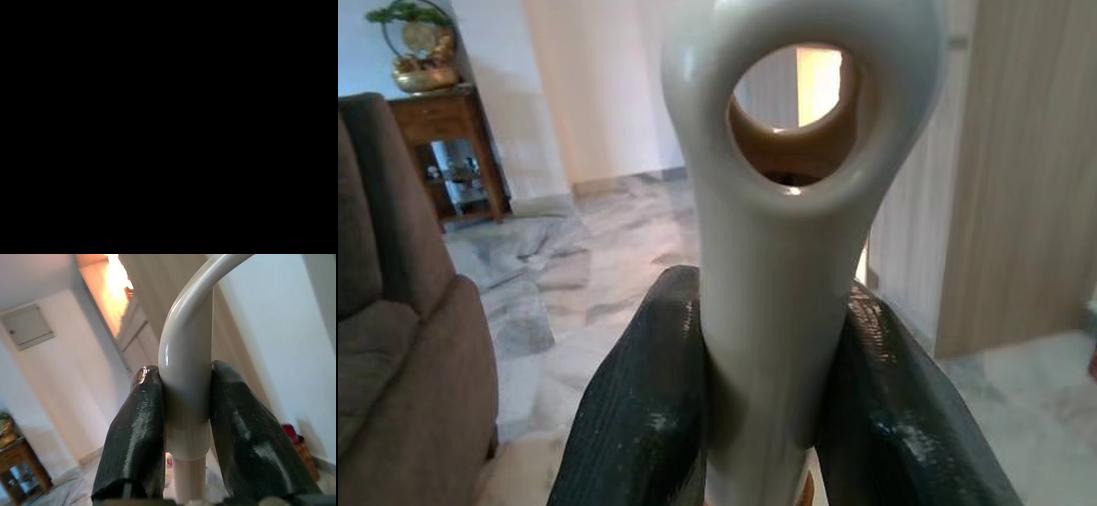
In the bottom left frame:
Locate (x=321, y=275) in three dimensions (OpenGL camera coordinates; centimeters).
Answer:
(53.2, 34.9, -73.8)

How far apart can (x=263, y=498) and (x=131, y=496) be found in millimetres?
50

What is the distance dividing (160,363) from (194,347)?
0.015 m

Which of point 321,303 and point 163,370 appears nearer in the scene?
point 163,370

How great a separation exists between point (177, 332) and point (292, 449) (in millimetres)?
70

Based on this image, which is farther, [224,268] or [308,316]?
[308,316]

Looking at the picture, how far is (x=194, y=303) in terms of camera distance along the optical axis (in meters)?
0.067

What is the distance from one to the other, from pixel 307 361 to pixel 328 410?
0.723 ft

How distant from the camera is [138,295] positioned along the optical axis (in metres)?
0.974

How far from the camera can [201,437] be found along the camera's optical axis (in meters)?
0.095

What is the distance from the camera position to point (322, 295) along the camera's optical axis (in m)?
0.736

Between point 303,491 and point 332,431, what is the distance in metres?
1.050

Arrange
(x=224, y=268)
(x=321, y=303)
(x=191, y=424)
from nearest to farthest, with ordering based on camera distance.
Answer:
(x=224, y=268), (x=191, y=424), (x=321, y=303)

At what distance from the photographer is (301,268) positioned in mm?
749

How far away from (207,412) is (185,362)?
26 mm

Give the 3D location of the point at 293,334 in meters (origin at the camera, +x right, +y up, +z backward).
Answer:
(0.509, 0.171, -0.855)

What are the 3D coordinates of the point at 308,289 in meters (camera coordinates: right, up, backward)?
(0.501, 0.308, -0.755)

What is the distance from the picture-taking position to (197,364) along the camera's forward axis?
0.251 feet

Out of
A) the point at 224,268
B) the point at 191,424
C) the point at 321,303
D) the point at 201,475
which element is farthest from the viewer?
the point at 321,303

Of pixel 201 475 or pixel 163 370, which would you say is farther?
pixel 201 475

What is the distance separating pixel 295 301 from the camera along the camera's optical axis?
800 mm

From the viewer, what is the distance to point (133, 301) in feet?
3.497

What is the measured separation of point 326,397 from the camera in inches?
33.33
